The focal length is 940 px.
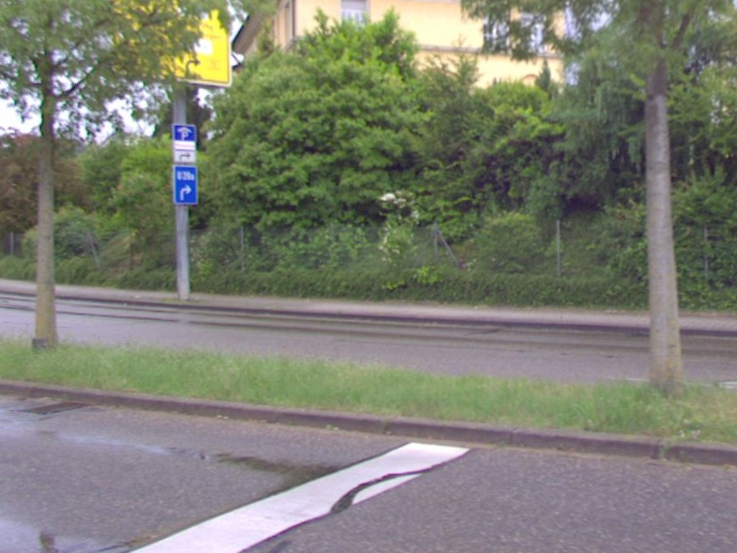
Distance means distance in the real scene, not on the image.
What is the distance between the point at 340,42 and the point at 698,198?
40.7 feet

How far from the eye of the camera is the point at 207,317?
22.4 m

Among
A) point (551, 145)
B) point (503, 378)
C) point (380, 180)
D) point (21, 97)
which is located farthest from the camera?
point (380, 180)

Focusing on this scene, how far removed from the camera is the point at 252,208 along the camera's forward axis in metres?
23.8

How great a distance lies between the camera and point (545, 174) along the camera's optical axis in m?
20.6

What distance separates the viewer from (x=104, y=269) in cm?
3203

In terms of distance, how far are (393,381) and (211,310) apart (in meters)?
14.3

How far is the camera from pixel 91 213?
3838 centimetres

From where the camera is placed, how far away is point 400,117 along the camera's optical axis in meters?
25.2

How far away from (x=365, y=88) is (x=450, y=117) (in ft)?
11.9

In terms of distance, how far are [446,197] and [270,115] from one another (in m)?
5.13

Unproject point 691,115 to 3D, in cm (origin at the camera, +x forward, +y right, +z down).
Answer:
(1671, 602, -290)

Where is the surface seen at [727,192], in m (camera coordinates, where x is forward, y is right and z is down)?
(16.31, 6.54, -1.48)

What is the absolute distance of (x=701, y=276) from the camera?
1635 centimetres

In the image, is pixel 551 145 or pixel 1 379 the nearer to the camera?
pixel 1 379

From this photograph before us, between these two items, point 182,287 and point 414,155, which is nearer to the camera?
point 414,155

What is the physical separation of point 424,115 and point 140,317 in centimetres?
904

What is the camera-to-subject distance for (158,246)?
91.7ft

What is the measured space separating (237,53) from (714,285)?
9735 millimetres

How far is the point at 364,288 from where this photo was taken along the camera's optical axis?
2144 cm

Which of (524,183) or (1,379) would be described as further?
(524,183)

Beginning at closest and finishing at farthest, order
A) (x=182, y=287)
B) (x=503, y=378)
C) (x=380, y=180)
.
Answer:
(x=503, y=378) < (x=380, y=180) < (x=182, y=287)

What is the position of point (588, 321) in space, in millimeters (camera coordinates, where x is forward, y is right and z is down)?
(17621, 4214, 852)
